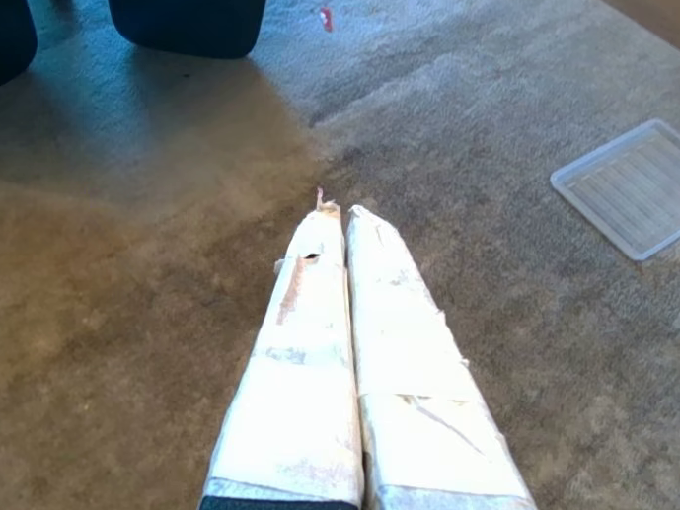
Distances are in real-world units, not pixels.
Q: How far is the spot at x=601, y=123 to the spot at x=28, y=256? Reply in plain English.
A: That's roughly 0.946 m.
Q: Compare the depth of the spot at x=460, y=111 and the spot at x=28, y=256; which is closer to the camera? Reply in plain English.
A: That's the spot at x=28, y=256.
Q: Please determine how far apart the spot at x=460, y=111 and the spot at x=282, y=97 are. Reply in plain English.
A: approx 0.302 m
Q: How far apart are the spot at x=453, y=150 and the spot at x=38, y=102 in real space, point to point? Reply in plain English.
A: Around 0.673 m, point to point.
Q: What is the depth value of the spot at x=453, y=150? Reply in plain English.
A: Looks like 1.049 m.
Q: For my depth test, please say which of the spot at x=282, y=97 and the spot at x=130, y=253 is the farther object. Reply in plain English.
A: The spot at x=282, y=97, I'd say.
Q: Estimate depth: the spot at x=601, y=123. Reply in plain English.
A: It's roughly 1.133 m from the lens.
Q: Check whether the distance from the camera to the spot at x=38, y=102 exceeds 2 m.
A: no
